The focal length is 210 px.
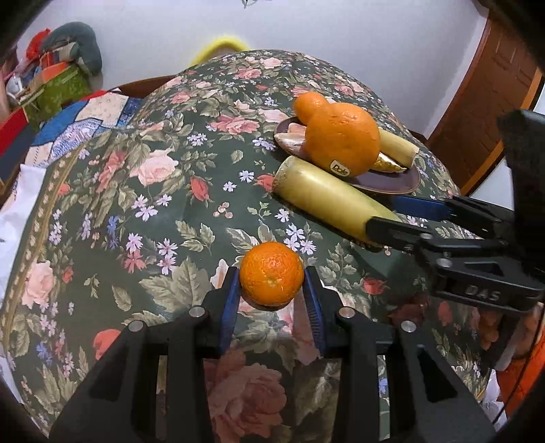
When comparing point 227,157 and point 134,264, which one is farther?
point 227,157

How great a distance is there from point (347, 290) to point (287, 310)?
0.161 ft

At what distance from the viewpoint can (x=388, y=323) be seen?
0.12 metres

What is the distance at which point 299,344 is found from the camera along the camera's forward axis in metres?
0.11

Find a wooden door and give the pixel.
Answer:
[484,102]

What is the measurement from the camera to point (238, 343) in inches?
3.99

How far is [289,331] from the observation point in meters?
0.11

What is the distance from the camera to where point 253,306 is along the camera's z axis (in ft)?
0.39

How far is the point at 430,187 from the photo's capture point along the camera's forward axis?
0.25 metres

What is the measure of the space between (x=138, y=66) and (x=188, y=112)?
133.7cm

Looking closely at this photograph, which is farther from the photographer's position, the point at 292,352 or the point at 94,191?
the point at 94,191

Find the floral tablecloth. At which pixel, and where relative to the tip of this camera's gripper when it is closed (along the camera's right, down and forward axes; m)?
[153,204], offset (-0.088, -0.046, 0.007)

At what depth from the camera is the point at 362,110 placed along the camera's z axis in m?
0.15

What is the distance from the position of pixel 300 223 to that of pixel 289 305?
0.226 feet

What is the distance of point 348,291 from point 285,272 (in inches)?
2.48

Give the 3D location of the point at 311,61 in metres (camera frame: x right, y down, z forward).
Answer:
(0.114, -0.467, 0.484)

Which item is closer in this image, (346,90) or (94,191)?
(94,191)

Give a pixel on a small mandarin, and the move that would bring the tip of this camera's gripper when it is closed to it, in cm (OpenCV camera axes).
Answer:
(271, 273), offset (0.0, -0.7, -2.6)

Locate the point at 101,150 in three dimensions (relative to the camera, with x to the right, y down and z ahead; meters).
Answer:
(-0.220, -0.089, 0.190)

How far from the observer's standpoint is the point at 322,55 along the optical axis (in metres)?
1.09
